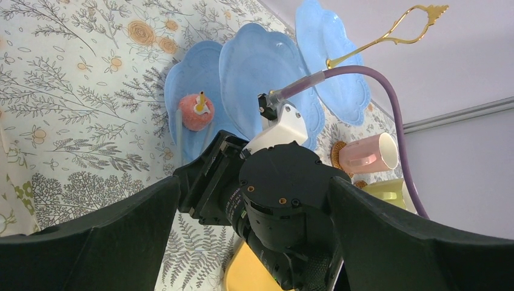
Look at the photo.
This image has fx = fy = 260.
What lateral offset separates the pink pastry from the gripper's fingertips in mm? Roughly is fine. 88 millimetres left
